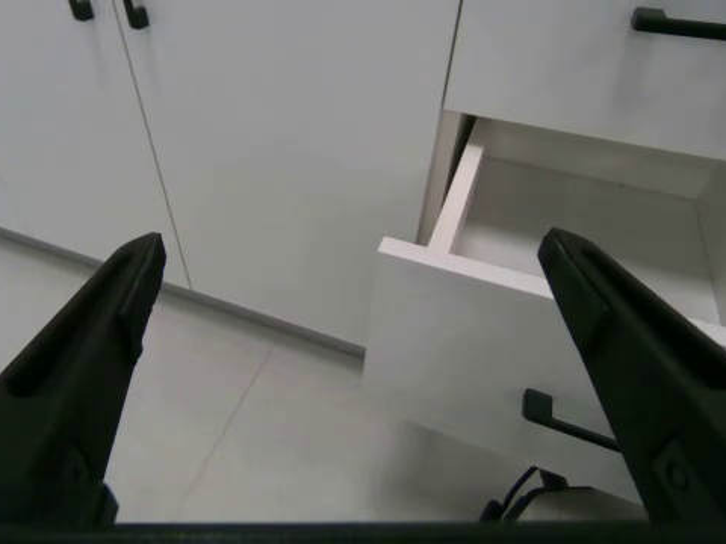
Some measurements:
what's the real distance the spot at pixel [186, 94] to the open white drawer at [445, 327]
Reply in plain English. As the crow flies, the spot at pixel [186, 94] to the open white drawer at [445, 327] is 43.0 centimeters.
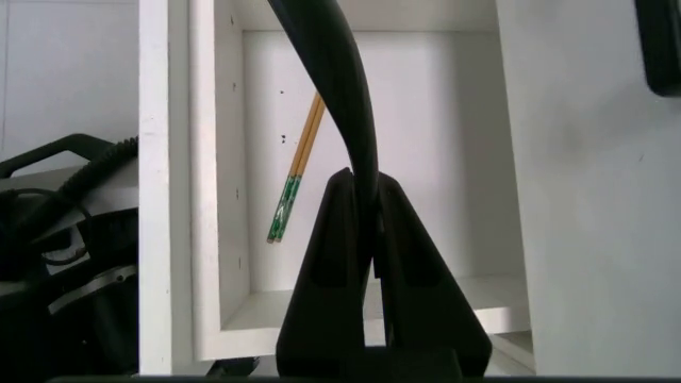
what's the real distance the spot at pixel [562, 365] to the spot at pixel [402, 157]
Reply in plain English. As the crow flies, the spot at pixel [562, 365] to the spot at pixel [402, 157] is 23.9 centimeters.
